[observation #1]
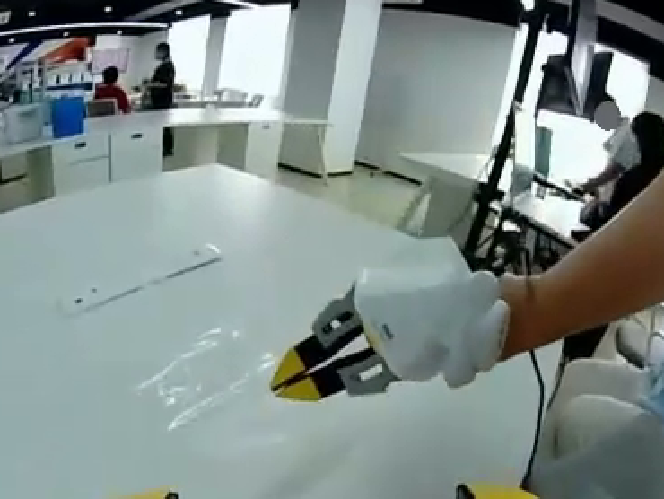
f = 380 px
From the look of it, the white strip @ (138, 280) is 54.3 cm from the camera.
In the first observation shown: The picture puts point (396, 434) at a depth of 36.3 cm.
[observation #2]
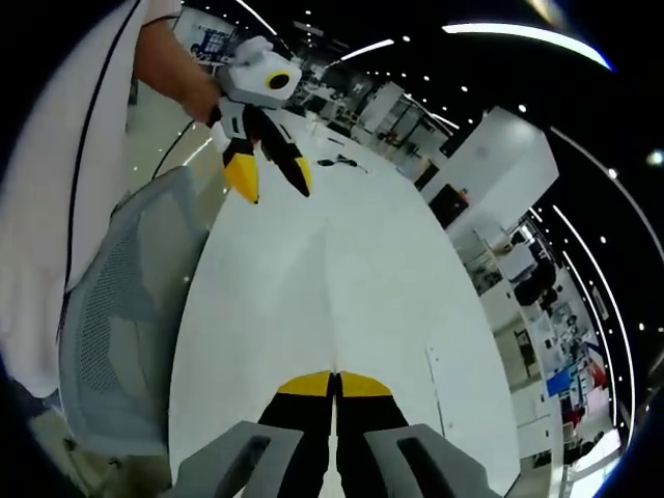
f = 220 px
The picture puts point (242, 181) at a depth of 17.7 cm.
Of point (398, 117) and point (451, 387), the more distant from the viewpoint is point (398, 117).
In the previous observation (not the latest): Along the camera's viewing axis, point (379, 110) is 501.7 cm out.
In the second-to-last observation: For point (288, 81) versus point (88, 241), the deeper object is point (288, 81).
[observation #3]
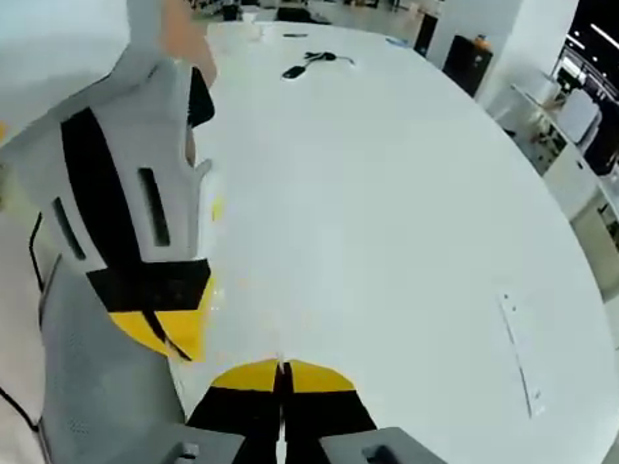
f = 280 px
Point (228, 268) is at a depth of 40.6 cm.
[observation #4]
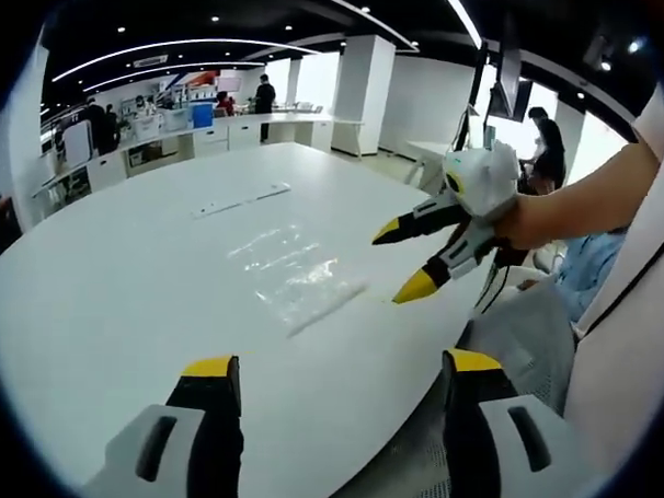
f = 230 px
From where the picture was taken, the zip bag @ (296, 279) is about 37.7 cm away.
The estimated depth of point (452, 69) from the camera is 309.0 cm.
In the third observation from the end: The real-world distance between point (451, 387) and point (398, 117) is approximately 621.4 cm.
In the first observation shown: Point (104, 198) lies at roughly 86.7 cm from the camera.
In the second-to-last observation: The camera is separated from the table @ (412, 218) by 52.7 cm.
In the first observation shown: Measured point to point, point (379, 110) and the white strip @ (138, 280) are 498.7 cm apart.
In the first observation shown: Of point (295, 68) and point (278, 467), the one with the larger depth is point (295, 68).
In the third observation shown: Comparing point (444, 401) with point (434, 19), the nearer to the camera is point (444, 401).
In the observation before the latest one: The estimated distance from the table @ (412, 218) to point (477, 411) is 38.8 cm.
